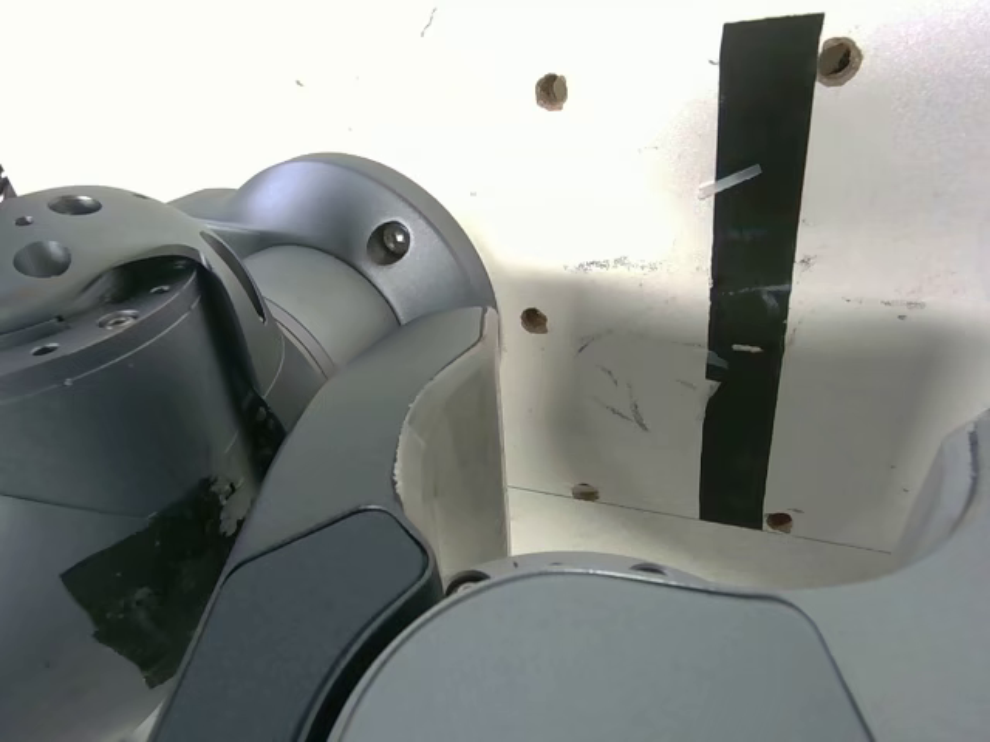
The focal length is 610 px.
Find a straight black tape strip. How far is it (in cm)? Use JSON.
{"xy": [768, 57], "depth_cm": 13.3}
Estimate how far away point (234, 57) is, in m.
0.182
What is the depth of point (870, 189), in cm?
13.9
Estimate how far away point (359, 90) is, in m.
0.173
